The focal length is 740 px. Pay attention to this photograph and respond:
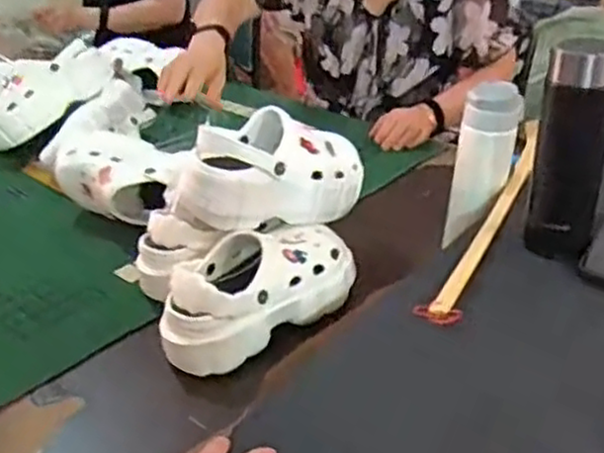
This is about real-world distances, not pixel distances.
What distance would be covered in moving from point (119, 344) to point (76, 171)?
1.056 feet

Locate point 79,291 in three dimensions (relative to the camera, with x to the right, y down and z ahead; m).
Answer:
(-0.301, 0.088, 0.985)

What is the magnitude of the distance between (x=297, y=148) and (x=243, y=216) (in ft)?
0.339

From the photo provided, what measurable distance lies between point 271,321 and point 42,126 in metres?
0.654

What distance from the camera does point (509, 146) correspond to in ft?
2.891

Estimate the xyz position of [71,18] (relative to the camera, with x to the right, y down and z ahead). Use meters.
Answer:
(-0.570, -0.516, 1.799)

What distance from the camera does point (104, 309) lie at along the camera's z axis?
0.981 metres

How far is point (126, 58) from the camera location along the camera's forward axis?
4.639 ft

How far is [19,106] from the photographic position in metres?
1.200

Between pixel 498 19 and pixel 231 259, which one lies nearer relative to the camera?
pixel 231 259

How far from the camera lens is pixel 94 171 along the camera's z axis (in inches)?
39.57

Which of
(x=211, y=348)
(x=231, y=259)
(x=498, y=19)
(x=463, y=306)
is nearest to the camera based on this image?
(x=463, y=306)

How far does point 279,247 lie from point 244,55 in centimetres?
156.7

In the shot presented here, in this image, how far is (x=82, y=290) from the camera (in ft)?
3.242

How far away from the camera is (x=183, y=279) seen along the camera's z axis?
758mm

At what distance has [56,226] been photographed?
4.233 ft

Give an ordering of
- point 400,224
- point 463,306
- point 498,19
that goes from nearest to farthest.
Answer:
point 463,306, point 400,224, point 498,19

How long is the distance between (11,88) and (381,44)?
68.3cm

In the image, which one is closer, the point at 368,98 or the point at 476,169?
the point at 476,169

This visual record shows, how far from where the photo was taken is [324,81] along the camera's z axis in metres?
1.481

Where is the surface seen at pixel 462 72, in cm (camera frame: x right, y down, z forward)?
(31.0, -29.9, 145.0)

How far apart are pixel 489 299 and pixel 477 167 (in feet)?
0.794

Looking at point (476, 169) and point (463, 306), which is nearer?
point (463, 306)
